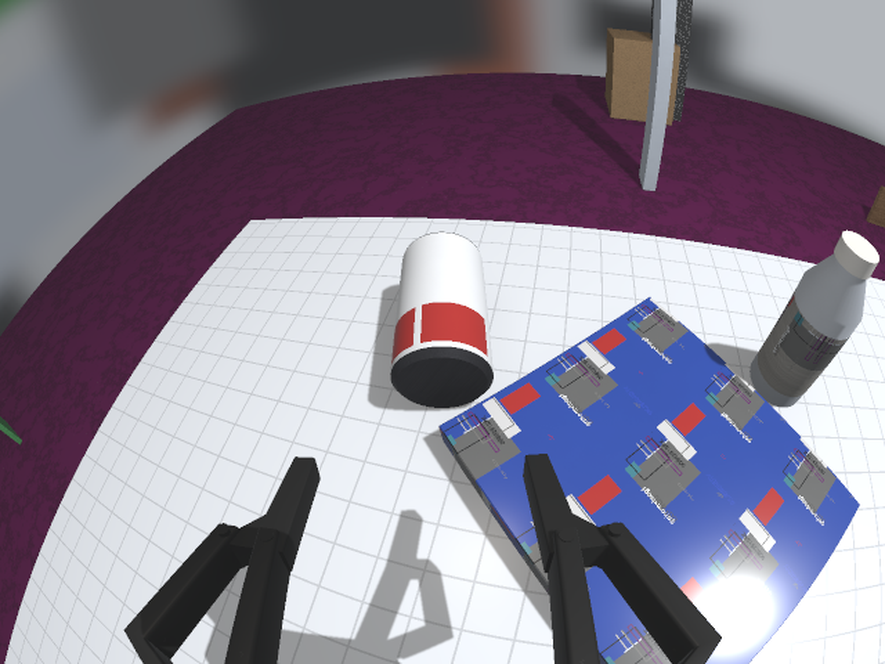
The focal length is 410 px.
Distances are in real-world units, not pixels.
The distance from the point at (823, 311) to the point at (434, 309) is 9.9 in.
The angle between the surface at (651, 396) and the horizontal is 0 deg.
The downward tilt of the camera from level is 49 deg.
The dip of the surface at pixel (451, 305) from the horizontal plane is 18 deg.
